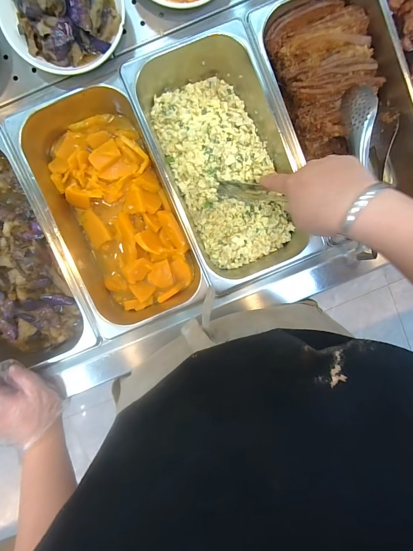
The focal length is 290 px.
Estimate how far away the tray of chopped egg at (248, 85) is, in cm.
41.7
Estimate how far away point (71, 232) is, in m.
0.38
